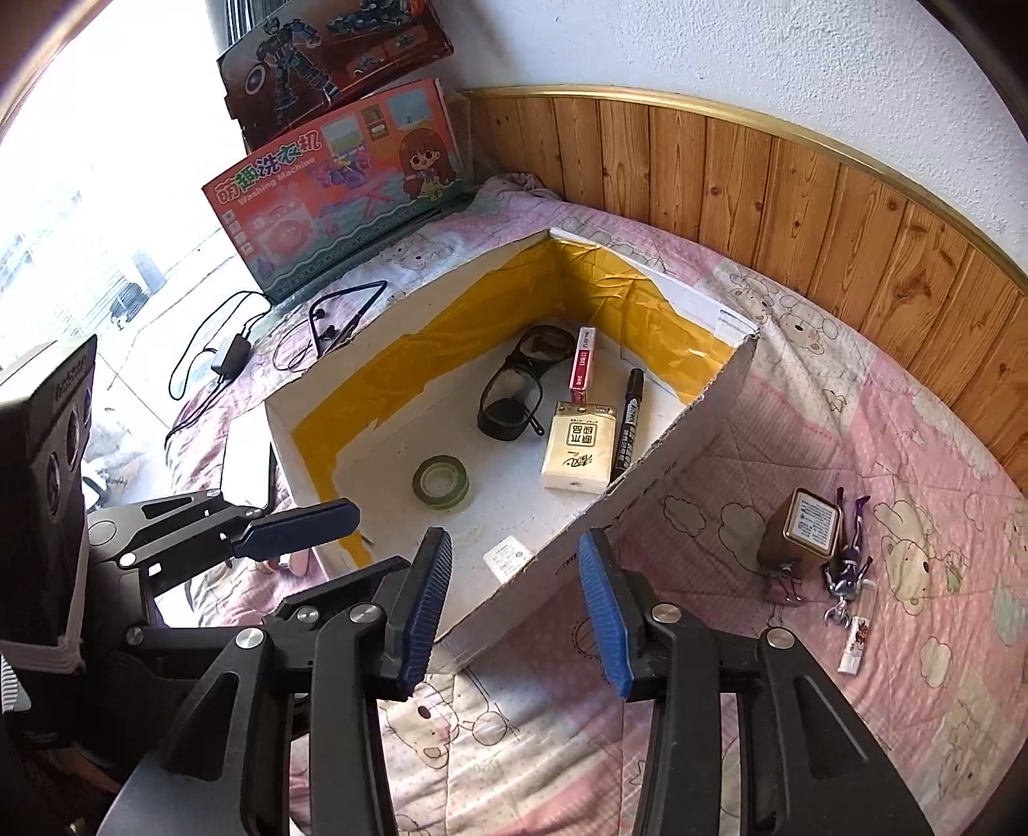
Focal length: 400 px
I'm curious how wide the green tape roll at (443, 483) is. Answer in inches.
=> For the green tape roll at (443, 483), the width is 2.0 in.
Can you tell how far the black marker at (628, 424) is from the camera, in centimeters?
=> The range from the camera to the black marker at (628, 424) is 32.6 cm.
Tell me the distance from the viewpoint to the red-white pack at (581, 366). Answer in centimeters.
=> Relative to the camera, the red-white pack at (581, 366) sits at a depth of 33.5 cm.
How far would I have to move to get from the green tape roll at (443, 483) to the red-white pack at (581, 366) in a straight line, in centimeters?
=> Straight-line distance, the green tape roll at (443, 483) to the red-white pack at (581, 366): 15.5 cm.
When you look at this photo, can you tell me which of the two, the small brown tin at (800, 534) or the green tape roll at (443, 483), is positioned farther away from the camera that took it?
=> Checking the small brown tin at (800, 534) against the green tape roll at (443, 483), the farther from the camera turns out to be the green tape roll.
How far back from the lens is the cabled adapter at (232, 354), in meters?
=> The cabled adapter at (232, 354) appears at a camera distance of 0.487 m.
